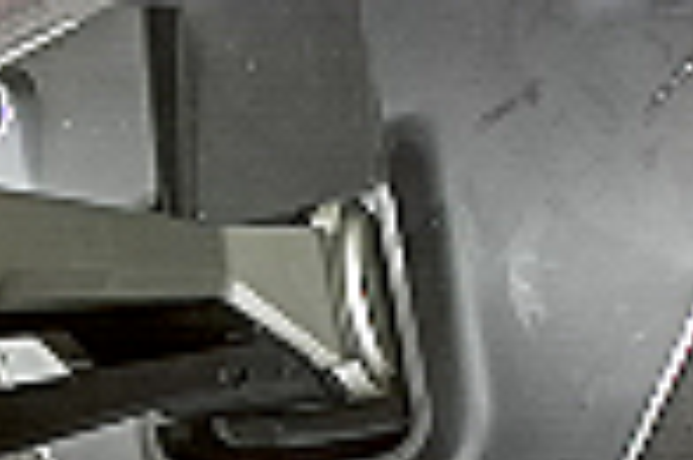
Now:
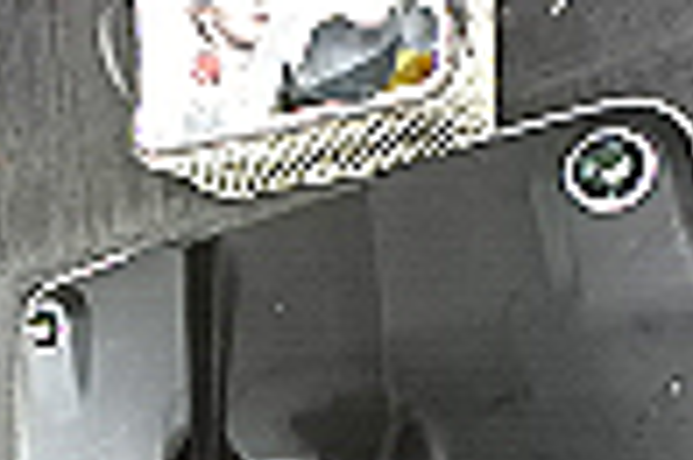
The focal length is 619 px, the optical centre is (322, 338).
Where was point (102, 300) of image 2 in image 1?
[50, 74]
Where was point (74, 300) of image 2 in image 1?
[18, 79]
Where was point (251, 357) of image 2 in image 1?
[222, 121]
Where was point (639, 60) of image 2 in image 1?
out of view
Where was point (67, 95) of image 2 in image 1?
out of view
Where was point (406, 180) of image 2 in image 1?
out of view
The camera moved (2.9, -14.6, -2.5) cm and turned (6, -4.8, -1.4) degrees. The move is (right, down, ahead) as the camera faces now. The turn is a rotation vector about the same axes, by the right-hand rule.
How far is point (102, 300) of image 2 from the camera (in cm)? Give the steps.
In image 1: (50, 74)
Lens distortion: small
Corrected for the turn = (50, 74) rotated by (-6, 4.8, 1.4) degrees = (124, 149)
Disparity in y = 149 − 300 = -151 px
Pixels from centre = 149 − 338 = -189 px
Depth = (focal length × move down − pixels from centre × move ahead) / disparity = (619 × (-14.6) − (-189) × (-2.5)) / (-151) = (-9037.4 − 472.5) / (-151) = -9509.9 / (-151) = 63.0 cm
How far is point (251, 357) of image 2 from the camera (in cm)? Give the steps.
In image 1: (222, 121)
Lens distortion: small
Corrected for the turn = (222, 121) rotated by (-6, 4.8, 1.4) degrees = (281, 192)
Disparity in y = 192 − 357 = -165 px
Pixels from centre = 192 − 338 = -146 px
Depth = (focal length × move down − pixels from centre × move ahead) / disparity = (619 × (-14.6) − (-146) × (-2.5)) / (-165) = (-9037.4 − 365) / (-165) = -9402.4 / (-165) = 57.0 cm
